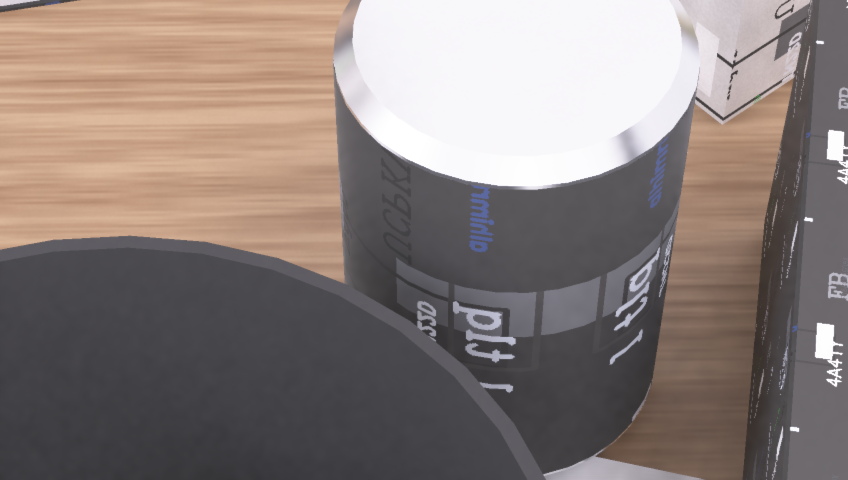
What's the distance from my viewpoint to the surface at (516, 69)?
A. 0.082 metres
B. 0.177 metres
C. 0.379 metres
D. 0.038 metres

C. 0.379 metres

So how far away from us is the can @ (521, 193) in this picture?
A. 0.628 metres
B. 1.078 metres
C. 0.213 metres
D. 0.366 metres

D. 0.366 metres

Find the distance between the surface at (162, 465) and the camera.
A. 0.679 metres
B. 1.088 metres
C. 1.744 metres
D. 0.424 metres

D. 0.424 metres

How far is the surface at (605, 54) from where the picture was taken?
A. 0.381 metres
B. 0.543 metres

A. 0.381 metres

Give me the range from the camera to the surface at (629, 152).
A. 0.369 metres
B. 0.638 metres

A. 0.369 metres

From where this photo was taken, how far away is the surface at (778, 212)?
A. 0.779 metres
B. 0.257 metres
C. 0.447 metres

C. 0.447 metres

